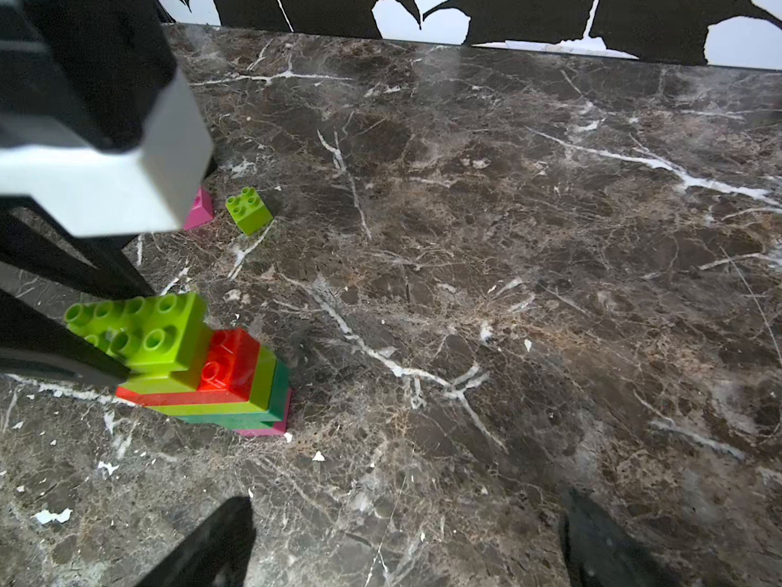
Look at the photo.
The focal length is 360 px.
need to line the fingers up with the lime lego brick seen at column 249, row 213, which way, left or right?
Left.
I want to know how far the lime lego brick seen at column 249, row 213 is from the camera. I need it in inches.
Approx. 13.5 inches.
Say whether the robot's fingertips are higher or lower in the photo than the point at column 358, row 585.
Higher.
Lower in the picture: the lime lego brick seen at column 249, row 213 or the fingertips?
The fingertips.
